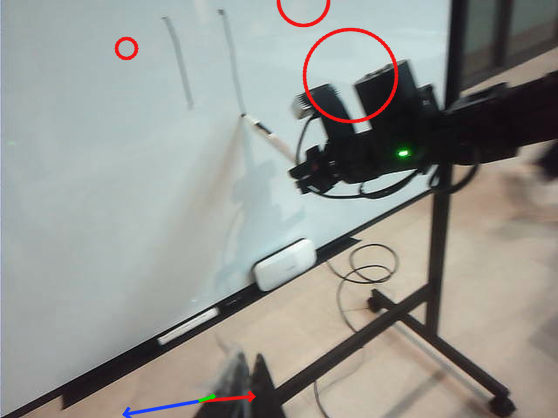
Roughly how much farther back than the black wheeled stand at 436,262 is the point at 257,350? 35.0 centimeters
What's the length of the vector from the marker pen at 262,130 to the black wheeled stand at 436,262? 72.6 centimeters
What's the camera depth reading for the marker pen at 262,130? 62.7 centimeters
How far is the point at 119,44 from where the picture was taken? 48.0 centimeters
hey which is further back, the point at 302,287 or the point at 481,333 the point at 302,287
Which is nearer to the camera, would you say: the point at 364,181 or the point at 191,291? the point at 364,181
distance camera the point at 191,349 151.8 centimeters
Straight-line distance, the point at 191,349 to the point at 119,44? 128.2 centimeters
